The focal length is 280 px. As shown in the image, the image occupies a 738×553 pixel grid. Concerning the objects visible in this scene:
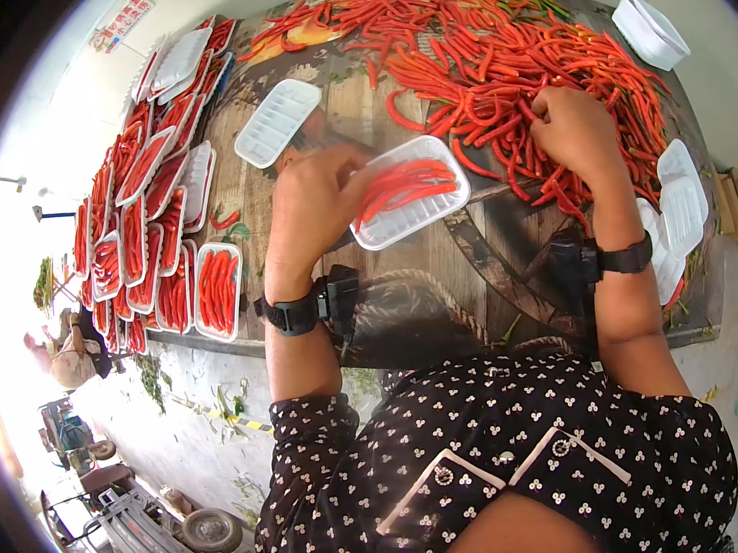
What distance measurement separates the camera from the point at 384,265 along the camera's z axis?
0.319 m

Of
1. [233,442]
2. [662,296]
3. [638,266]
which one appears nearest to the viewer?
[638,266]

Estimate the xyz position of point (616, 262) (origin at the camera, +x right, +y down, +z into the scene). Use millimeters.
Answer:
(217, -17, 180)

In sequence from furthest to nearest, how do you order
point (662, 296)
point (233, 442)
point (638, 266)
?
point (233, 442)
point (662, 296)
point (638, 266)

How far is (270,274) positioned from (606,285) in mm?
315

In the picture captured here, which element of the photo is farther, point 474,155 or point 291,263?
point 474,155

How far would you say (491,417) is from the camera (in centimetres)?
17.6

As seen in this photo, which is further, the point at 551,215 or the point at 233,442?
the point at 233,442

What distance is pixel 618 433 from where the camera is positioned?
0.112 m

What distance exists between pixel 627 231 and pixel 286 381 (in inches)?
14.26

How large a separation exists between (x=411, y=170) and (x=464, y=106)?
0.099 m

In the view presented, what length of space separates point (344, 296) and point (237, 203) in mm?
230

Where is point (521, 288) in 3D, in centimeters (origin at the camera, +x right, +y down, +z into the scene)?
(16.8, 1.2, 28.3)

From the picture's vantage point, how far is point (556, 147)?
190mm

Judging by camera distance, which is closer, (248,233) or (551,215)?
(551,215)

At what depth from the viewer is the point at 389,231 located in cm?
31.1

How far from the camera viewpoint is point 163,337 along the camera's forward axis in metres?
0.439

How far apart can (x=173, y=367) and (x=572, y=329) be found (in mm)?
1791

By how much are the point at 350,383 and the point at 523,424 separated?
100.8 centimetres

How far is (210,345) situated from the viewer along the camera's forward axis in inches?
15.46

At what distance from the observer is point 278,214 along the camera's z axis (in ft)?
0.767

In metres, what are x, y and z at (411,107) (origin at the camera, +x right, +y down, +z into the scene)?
(0.046, -0.213, 0.306)

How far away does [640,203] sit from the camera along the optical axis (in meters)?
0.225
